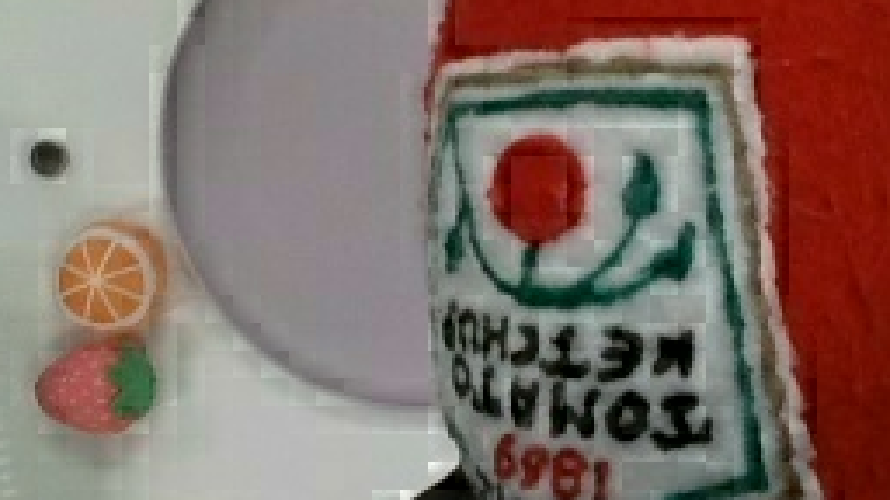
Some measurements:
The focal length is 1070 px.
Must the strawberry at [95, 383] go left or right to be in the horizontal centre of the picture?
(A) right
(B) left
A
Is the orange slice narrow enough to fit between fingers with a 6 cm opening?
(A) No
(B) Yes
B
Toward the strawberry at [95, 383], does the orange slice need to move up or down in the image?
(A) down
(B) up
A
